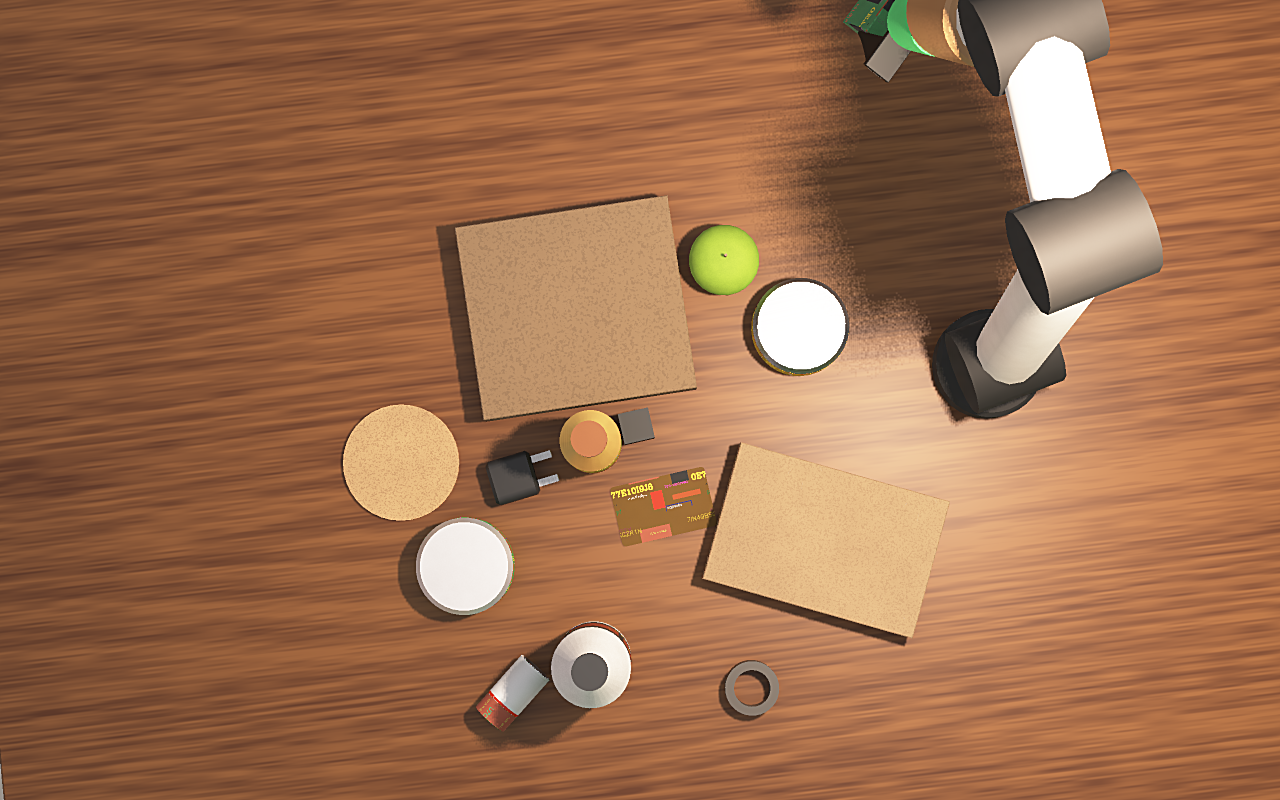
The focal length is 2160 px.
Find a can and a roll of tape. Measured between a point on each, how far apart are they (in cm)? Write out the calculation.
Can: at (465, 566), depth ~ 188.3 cm
Roll of tape: at (766, 701), depth ~ 189.3 cm
Offset across the image ~ 28.9 cm
Depth offset = 189.3 - 188.3 = 1.0 cm
Straight-line distance = sqrt(offset across the image**2 + depth offset**2) = sqrt(28.9**2 + 1.0**2) = 28.9 cm
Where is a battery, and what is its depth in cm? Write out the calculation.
Location: (512, 693)
Edges: (488, 720), (536, 666)
Span in the image = sqrt((536 - 488)**2 + (720 - 666)**2) = 72 px
Real span ~ 6.3 cm
Depth = focal length * real span / span in the image = 2160 * 6.3 / 72 = 189.0 cm
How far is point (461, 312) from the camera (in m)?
1.93
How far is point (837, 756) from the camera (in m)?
1.91
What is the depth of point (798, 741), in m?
1.91
